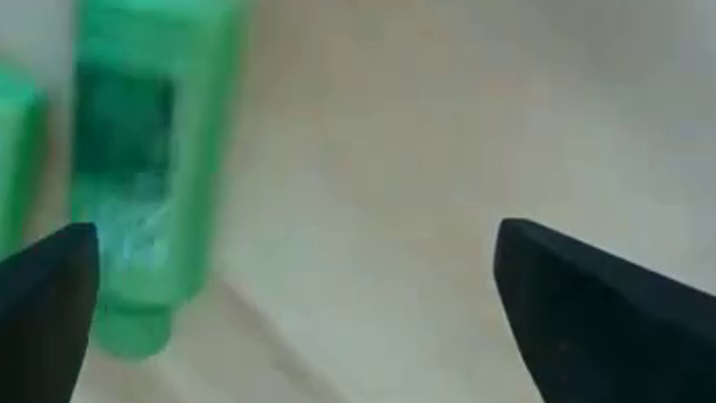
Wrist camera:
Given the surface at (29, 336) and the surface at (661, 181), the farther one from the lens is the surface at (661, 181).
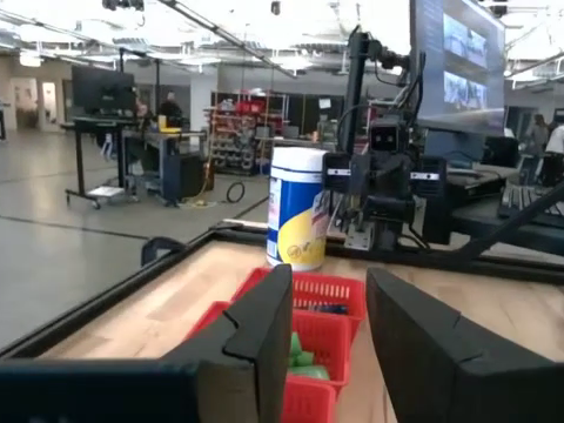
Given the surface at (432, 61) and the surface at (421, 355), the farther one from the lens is the surface at (432, 61).
